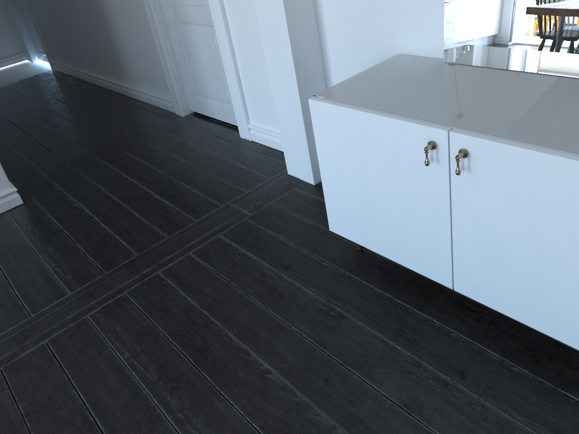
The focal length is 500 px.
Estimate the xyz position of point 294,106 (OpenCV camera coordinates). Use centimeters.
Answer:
(3, -57, 254)

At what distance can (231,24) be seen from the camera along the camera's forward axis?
116 inches

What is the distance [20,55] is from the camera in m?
7.06

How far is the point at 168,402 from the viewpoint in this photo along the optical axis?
69.1 inches

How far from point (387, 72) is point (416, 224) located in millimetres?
5513

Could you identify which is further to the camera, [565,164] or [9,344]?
[9,344]

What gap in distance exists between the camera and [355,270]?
2.13 m

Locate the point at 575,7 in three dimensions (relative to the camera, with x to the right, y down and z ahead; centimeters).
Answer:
(89, -65, 149)

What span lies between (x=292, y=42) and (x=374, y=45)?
1.30 feet

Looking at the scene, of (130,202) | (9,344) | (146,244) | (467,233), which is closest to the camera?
(467,233)

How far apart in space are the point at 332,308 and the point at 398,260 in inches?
12.2

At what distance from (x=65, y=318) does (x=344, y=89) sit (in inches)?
206

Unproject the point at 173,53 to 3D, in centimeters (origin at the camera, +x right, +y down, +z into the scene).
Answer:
(-90, -127, 377)

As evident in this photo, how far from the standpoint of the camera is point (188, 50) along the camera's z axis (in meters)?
3.61

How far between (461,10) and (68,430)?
1987mm

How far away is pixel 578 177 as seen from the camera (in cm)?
122

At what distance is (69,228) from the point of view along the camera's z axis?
283cm

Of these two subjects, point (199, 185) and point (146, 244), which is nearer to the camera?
point (146, 244)

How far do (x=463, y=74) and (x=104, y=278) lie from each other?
647 cm

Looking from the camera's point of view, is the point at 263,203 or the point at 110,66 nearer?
the point at 263,203

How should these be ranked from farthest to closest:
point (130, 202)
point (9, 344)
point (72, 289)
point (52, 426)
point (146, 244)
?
point (130, 202), point (146, 244), point (72, 289), point (9, 344), point (52, 426)

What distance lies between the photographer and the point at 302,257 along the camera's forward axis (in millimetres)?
2263

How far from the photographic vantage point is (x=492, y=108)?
25.4ft
